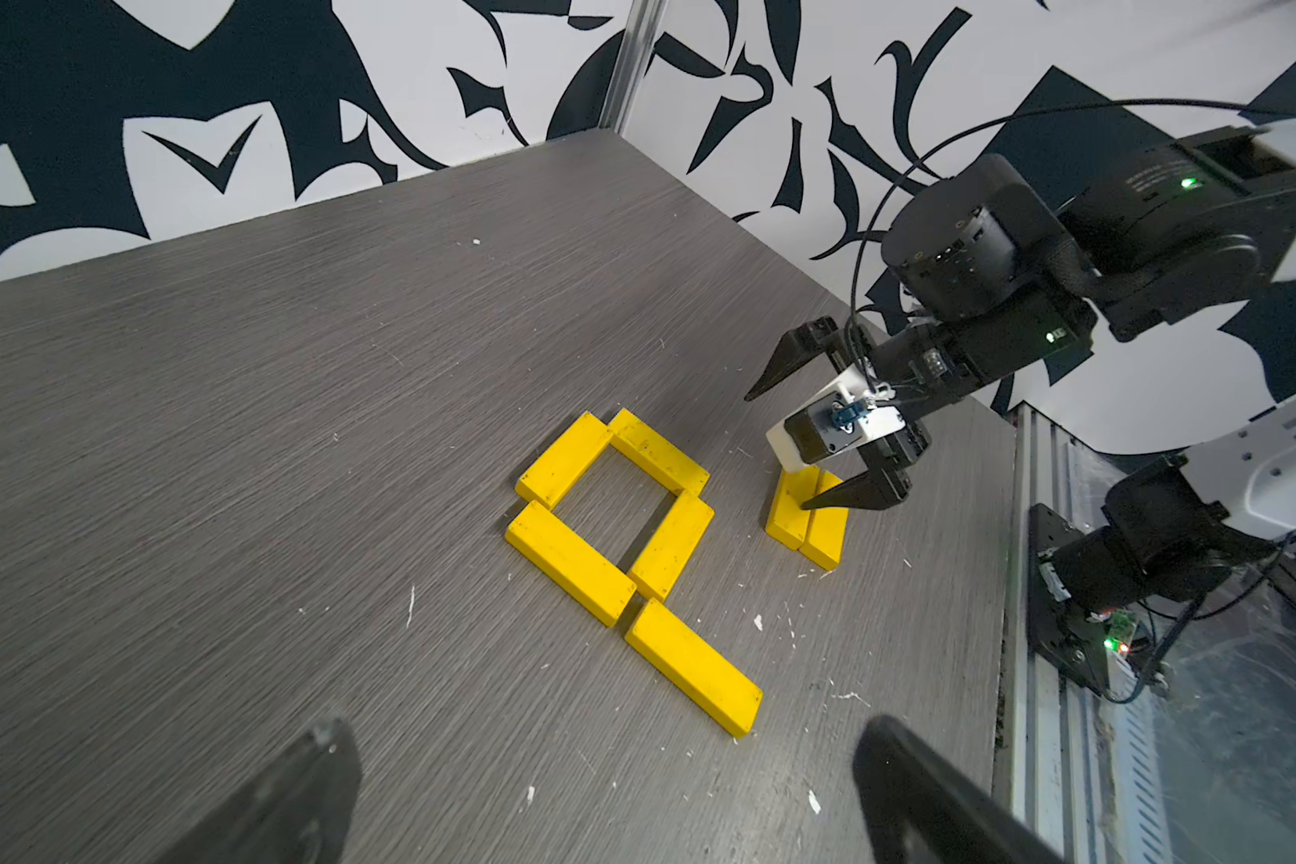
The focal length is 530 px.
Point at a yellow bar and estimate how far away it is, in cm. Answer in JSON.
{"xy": [638, 441], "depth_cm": 42.2}
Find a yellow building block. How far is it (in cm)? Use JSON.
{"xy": [664, 640], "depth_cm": 33.1}
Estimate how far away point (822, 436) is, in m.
0.31
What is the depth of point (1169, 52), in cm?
51.6
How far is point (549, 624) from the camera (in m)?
0.33
